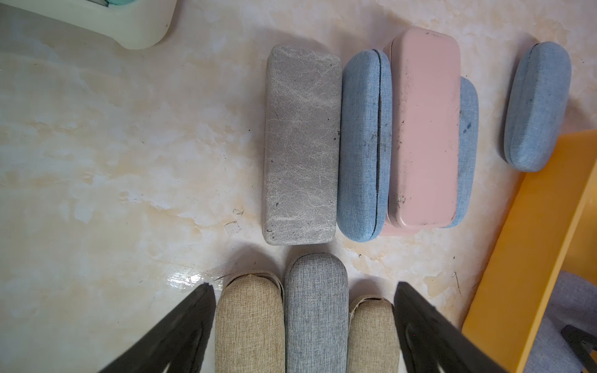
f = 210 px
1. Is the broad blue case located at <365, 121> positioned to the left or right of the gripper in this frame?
Right
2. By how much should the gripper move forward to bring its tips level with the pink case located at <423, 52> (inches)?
Around 5.4 in
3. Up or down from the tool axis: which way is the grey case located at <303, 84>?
Up
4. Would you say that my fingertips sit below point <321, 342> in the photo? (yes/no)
No
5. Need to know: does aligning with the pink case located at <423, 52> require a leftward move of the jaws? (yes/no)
No
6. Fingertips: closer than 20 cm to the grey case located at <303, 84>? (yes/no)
Yes
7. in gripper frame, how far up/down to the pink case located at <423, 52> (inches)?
Up: 3.9 in
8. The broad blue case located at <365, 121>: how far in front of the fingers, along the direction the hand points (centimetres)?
Around 10.5 cm
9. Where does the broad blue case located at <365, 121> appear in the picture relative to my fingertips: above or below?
Above
